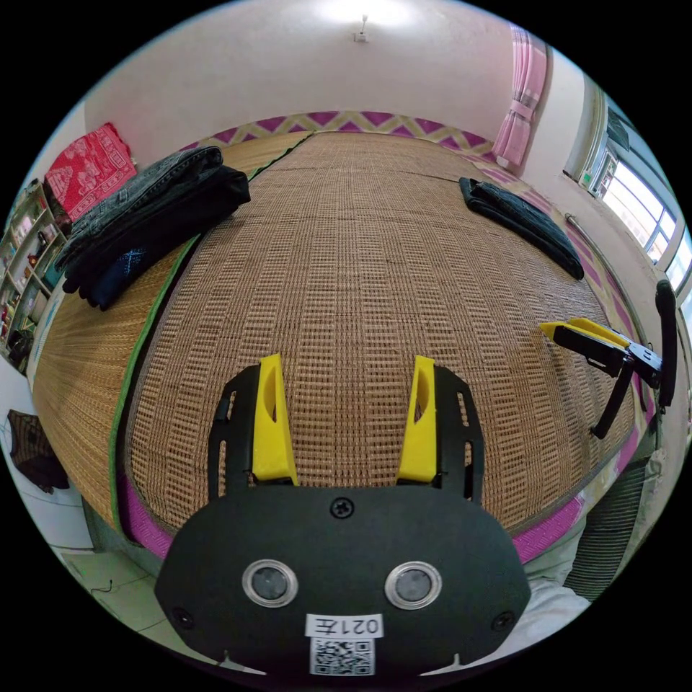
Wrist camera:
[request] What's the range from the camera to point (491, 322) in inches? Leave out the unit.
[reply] 9
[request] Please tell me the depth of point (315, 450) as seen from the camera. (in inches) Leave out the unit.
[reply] 7
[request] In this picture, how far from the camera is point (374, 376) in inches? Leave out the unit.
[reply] 8
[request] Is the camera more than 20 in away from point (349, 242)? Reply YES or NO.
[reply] NO
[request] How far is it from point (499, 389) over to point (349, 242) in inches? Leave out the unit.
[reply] 11
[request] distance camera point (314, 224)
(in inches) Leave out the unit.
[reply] 12
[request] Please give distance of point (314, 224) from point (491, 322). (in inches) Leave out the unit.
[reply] 13
